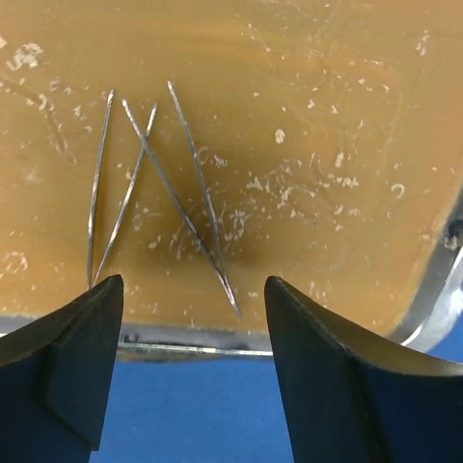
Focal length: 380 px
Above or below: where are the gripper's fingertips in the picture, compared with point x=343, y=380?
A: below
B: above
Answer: B
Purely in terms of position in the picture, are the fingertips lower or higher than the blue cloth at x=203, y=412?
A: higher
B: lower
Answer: A
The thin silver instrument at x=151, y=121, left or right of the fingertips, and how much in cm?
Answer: 1.4 cm left
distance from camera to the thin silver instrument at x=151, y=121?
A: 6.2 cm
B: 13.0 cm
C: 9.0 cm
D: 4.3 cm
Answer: B
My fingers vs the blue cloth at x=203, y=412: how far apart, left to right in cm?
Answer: 0.5 cm right
